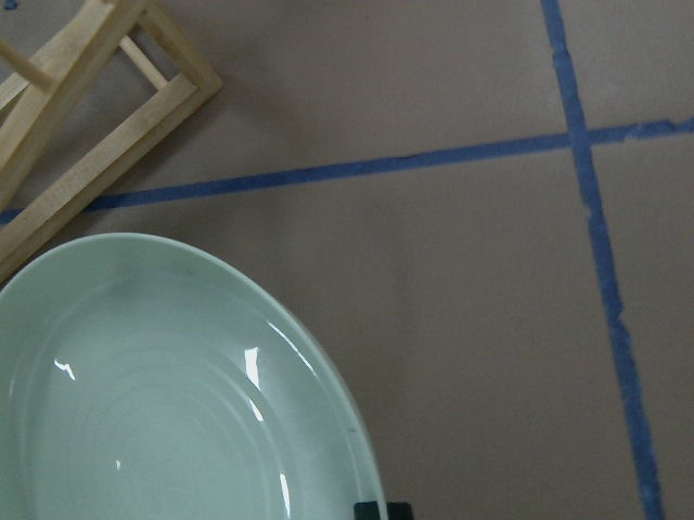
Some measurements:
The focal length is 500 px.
viewer distance to pixel (256, 150) (centimeters) = 32.3
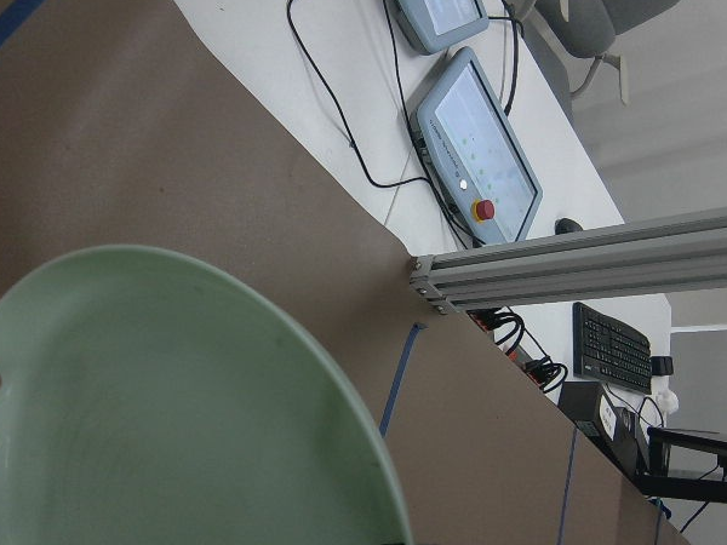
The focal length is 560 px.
viewer distance to pixel (202, 233) (centimeters) = 39.4
